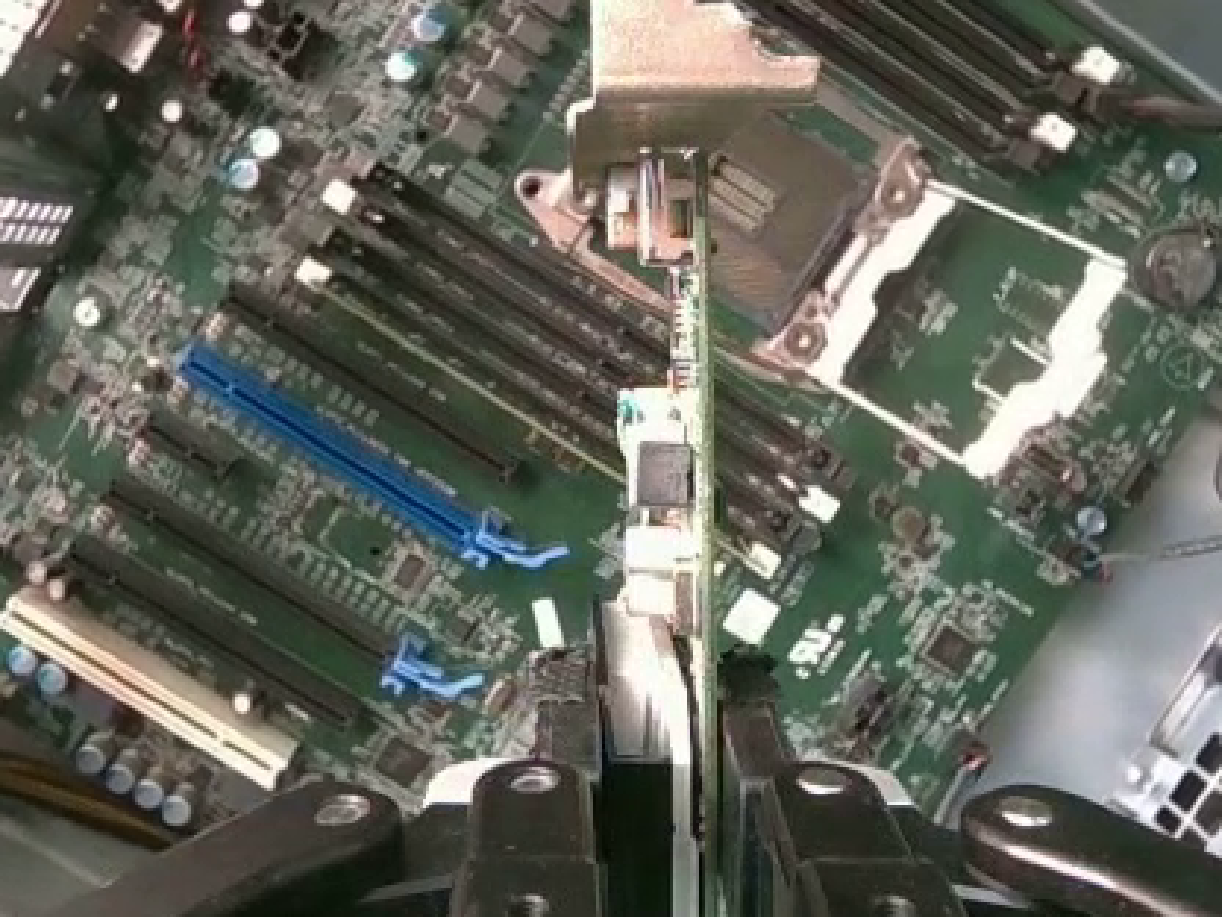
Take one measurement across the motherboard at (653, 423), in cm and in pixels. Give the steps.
True size: about 29.5 cm
Endpoints: (112, 90), (1030, 655)
Apparent size = sqrt((1030 - 112)^2 + (655 - 90)^2) = 1078 px
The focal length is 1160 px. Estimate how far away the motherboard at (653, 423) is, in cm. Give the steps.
Depth = focal length * true size / apparent size = 1160 * 29.5 / 1078 = 31.7 cm
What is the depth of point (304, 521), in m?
0.317
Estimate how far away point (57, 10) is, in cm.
27.4
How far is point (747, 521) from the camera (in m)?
0.315
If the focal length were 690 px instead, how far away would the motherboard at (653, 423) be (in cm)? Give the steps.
Depth = focal length * true size / apparent size = 690 * 29.5 / 1078 = 18.9 cm
